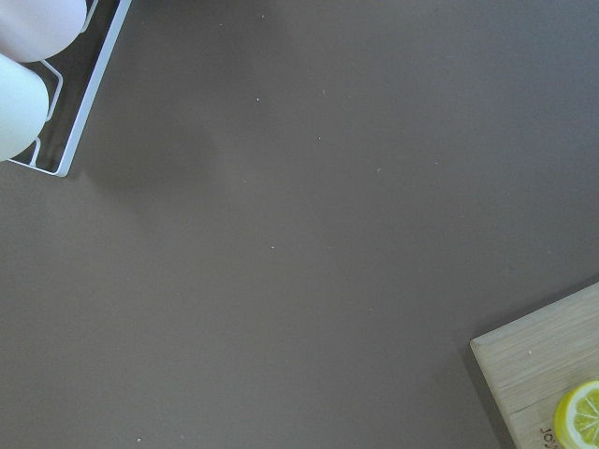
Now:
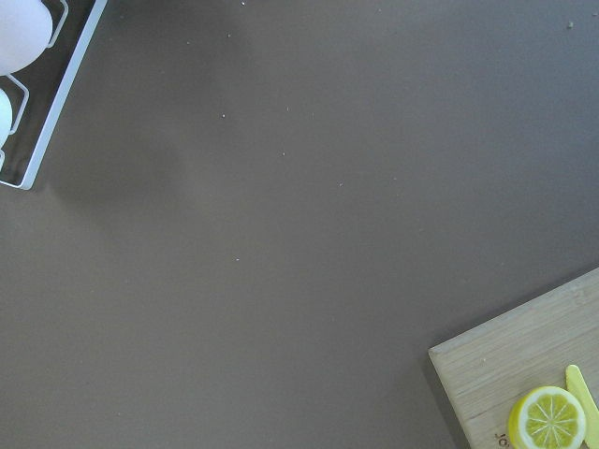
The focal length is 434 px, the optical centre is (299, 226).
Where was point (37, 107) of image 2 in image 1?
[72, 93]
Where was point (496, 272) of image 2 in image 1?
[543, 261]
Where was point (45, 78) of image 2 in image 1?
[79, 63]
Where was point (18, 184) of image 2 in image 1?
[54, 171]
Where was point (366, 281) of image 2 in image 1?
[405, 269]
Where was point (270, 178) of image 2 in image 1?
[305, 163]
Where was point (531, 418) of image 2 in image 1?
[579, 413]
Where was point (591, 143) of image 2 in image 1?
out of view
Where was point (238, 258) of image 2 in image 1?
[273, 246]
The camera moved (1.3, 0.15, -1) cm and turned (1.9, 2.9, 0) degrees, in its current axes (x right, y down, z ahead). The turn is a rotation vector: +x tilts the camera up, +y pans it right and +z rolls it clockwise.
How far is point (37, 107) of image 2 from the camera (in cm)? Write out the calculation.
In image 1: (72, 93)
Lens distortion: small
Without the rotation = (72, 93) rotated by (-1.9, -2.9, 0) degrees = (46, 105)
Shift in x = 46 − 37 = 9 px, too small to triangulate
Depth ≈ 39.9 cm
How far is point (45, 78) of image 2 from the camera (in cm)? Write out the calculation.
In image 1: (79, 63)
Lens distortion: small
Without the rotation = (79, 63) rotated by (-1.9, -2.9, 0) degrees = (54, 75)
Shift in x = 54 − 45 = 9 px, too small to triangulate
Depth ≈ 40.1 cm
